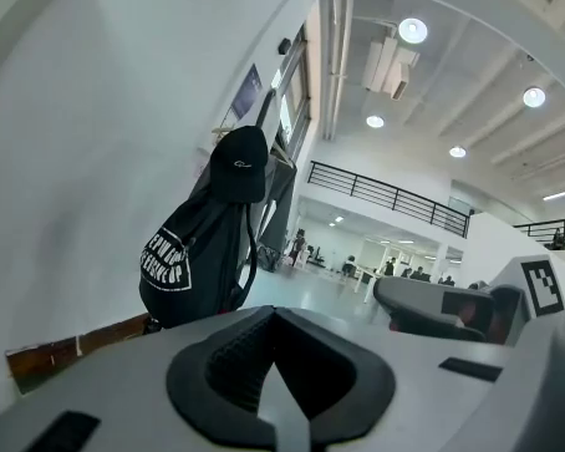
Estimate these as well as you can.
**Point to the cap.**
240,162

